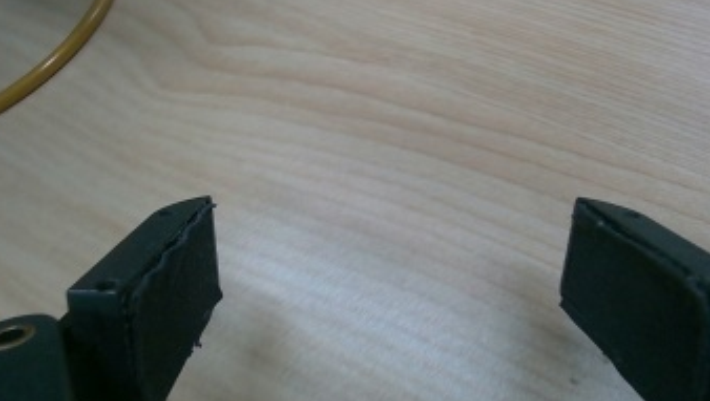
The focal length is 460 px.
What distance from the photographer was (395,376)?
0.358ft

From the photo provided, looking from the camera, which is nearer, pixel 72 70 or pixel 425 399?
pixel 425 399

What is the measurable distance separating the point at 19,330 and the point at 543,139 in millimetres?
132

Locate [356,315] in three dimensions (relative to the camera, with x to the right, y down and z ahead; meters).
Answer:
(0.000, 0.029, 0.117)

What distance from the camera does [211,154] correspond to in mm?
143

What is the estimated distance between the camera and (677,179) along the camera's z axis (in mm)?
128

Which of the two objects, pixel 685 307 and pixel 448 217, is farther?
pixel 448 217

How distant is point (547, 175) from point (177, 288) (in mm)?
103

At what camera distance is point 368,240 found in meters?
0.126

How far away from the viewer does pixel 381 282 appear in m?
0.120

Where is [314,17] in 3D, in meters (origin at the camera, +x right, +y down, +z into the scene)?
(-0.015, -0.068, 0.168)

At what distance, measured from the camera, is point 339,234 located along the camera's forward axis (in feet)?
0.419

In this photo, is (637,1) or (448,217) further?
(637,1)

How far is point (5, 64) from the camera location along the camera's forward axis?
17.0cm

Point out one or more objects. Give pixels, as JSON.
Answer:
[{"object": "ring", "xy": [32, 76]}]

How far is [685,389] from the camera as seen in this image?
2.60 inches

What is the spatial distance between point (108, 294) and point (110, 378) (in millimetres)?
14

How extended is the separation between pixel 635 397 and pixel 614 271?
0.046 meters
